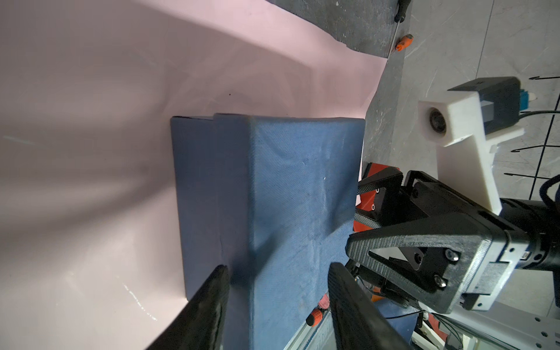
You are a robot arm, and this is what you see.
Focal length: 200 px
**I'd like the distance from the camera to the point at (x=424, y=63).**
It's 62.6 cm away.

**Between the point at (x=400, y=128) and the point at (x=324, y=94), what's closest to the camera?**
The point at (x=324, y=94) is nearer the lens.

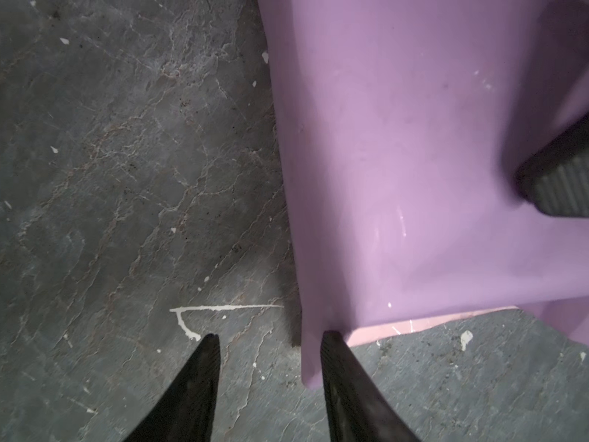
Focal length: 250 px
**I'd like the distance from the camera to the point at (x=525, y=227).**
It's 9.1 cm away.

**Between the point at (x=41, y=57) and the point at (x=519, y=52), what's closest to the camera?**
The point at (x=519, y=52) is nearer the lens.

